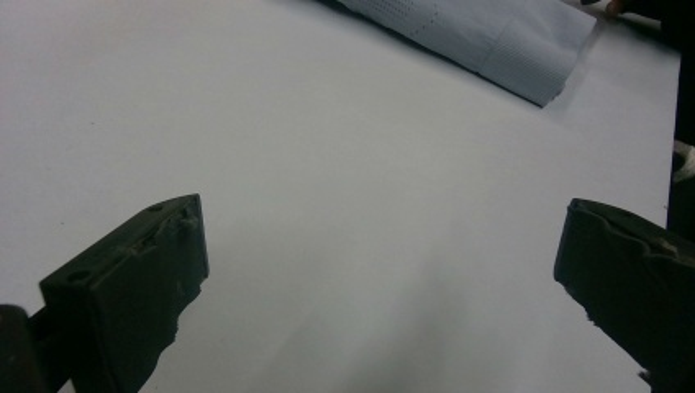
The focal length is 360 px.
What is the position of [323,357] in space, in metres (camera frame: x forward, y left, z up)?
(0.131, 0.009, -0.059)

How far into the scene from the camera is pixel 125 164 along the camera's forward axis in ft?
0.58

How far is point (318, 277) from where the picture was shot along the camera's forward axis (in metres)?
0.15

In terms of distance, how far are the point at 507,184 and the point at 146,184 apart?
0.626 feet

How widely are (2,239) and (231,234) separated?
0.292ft

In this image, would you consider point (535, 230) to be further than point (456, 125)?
No

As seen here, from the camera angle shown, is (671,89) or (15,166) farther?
(671,89)

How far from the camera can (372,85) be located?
9.74 inches

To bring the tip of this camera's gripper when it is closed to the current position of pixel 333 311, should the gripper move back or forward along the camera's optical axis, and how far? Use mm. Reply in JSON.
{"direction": "forward", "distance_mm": 29}

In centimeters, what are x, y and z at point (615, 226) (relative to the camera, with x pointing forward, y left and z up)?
(7.4, -5.6, -0.6)

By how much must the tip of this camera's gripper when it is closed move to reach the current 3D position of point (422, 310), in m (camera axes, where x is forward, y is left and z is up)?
(0.034, -0.021, -0.040)

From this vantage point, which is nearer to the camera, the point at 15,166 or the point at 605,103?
the point at 15,166

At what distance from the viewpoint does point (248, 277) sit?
14.7cm

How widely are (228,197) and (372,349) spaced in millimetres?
96

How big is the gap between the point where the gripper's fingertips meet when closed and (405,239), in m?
0.06

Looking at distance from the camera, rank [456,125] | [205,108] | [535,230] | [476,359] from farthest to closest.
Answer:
[456,125] → [205,108] → [535,230] → [476,359]

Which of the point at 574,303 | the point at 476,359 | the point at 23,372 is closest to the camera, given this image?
the point at 23,372

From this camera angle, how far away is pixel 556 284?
0.17 meters

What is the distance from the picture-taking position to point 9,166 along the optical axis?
165mm

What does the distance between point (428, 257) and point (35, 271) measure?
161 mm

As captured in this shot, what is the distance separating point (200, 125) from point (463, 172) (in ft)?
0.50

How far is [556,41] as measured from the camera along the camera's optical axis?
0.25 meters

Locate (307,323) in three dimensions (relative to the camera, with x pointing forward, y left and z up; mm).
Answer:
(138, 16, -49)

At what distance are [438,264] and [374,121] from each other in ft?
0.33

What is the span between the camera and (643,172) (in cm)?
22.8

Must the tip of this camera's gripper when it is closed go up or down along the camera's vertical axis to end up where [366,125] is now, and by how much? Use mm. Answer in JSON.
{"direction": "up", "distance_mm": 52}

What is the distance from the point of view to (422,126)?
0.741 feet
